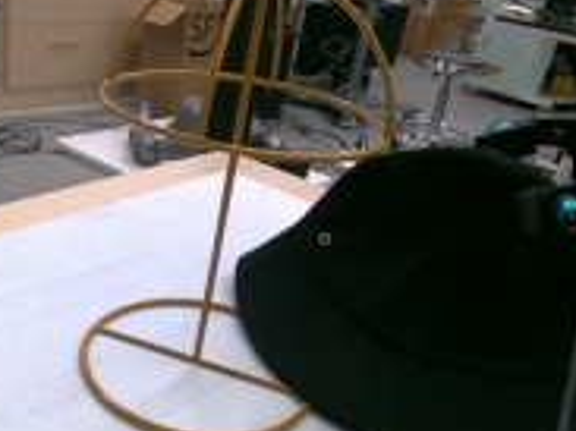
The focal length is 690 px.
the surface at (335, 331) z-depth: 19 in.
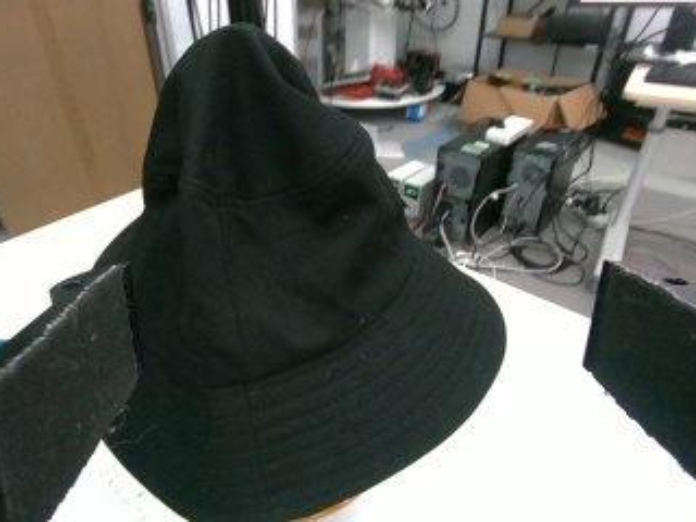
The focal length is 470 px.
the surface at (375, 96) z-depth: 116 in.
